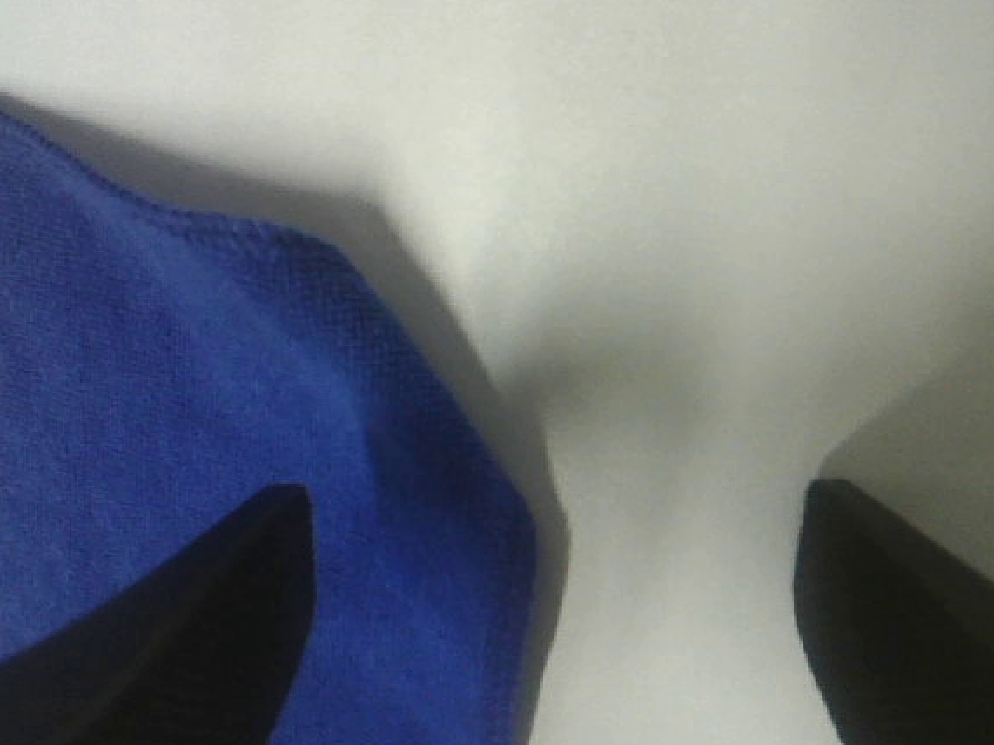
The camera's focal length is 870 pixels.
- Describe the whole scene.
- A piece of blue fabric with a stitched-looking edge covers the left side of a smooth, off-white surface. Two dark, blurry gripper fingers come in from the lower edge, one in front of the fabric and the other over the bare surface. Soft shadows fall across the pale area, which is otherwise empty.
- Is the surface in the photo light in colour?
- Yes, it's whitish.
- I need to line up with the cloth at [188, 455]. How far sideways?
- 0.066 m to the left
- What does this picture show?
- A blue cloth lies on a plain, pale surface, with two dark gripper fingers reaching in from the bottom of the view.
